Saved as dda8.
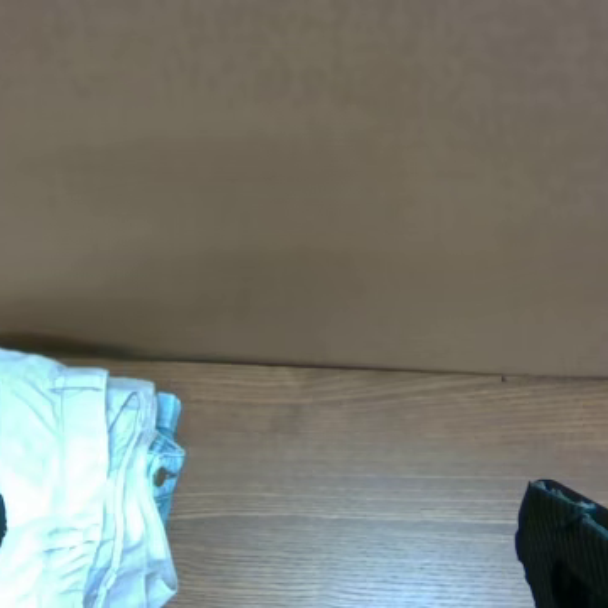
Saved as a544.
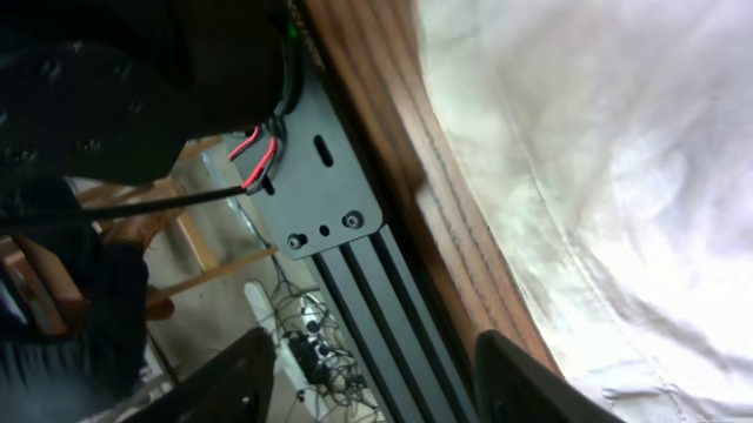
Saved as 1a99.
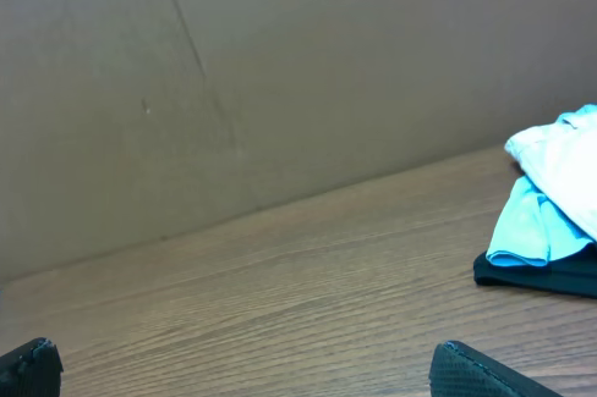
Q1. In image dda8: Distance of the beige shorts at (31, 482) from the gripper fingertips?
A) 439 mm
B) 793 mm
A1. A)

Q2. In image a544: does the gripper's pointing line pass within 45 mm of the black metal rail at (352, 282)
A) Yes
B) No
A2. B)

